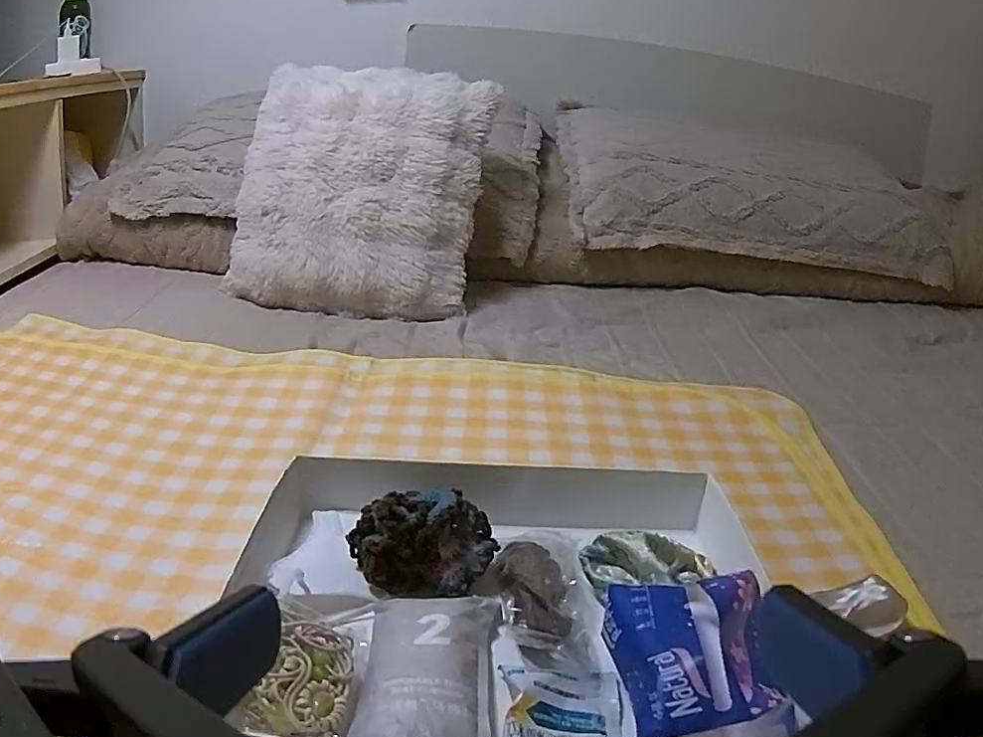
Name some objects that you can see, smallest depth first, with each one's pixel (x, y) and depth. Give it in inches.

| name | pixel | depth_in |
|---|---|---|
| fluffy white pillow | [359, 193] | 37.7 |
| beige pillow | [86, 229] | 41.0 |
| beige pillow | [505, 221] | 44.1 |
| beige pillow | [638, 181] | 45.1 |

